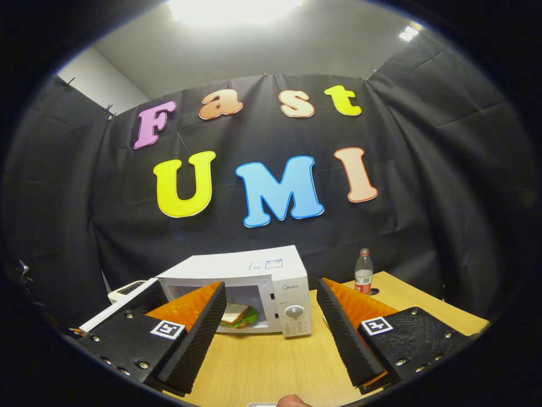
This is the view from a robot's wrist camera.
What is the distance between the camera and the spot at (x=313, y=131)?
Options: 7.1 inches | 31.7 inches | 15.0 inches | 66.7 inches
31.7 inches
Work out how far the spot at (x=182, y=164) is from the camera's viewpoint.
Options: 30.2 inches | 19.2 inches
30.2 inches
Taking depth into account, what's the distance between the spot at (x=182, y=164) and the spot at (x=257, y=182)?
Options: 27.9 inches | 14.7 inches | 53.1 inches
14.7 inches
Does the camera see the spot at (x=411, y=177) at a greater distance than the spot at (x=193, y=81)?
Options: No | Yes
No
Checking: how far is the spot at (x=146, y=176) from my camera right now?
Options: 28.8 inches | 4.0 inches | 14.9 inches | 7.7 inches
28.8 inches
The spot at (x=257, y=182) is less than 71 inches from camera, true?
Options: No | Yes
Yes
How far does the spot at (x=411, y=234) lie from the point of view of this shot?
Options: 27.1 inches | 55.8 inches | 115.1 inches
27.1 inches
